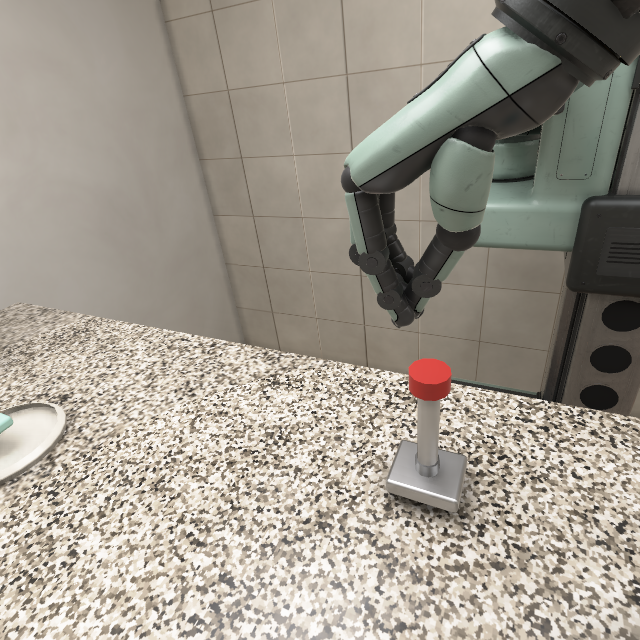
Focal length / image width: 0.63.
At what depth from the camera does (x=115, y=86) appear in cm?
142.1

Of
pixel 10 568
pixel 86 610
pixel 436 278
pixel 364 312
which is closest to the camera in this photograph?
pixel 436 278

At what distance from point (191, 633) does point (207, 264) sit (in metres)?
1.76

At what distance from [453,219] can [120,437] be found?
0.51 m

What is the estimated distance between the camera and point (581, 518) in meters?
0.38

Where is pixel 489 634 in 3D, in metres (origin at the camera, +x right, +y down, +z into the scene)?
(0.128, 0.237, 0.309)

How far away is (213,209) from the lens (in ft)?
6.32

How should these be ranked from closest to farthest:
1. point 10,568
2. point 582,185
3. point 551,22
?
point 551,22 < point 10,568 < point 582,185

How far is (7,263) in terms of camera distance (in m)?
1.19

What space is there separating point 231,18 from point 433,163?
1.65 meters

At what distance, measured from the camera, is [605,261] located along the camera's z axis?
2.234 feet

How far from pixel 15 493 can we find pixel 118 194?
1259mm

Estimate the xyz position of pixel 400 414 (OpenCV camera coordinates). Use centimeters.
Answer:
(10.1, 11.9, 51.5)

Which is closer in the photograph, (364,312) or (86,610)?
(86,610)

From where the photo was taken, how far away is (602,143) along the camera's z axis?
2.051 ft

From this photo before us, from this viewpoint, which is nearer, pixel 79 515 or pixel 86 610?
pixel 86 610

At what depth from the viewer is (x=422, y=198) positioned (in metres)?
1.49

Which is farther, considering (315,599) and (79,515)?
(79,515)

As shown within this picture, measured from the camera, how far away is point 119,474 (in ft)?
1.59

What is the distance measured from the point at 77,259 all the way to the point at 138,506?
1.19 m

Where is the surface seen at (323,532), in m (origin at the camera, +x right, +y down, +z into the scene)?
(0.003, 0.204, 0.394)

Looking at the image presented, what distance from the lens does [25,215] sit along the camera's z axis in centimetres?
121.8

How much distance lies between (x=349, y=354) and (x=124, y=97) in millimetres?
1397
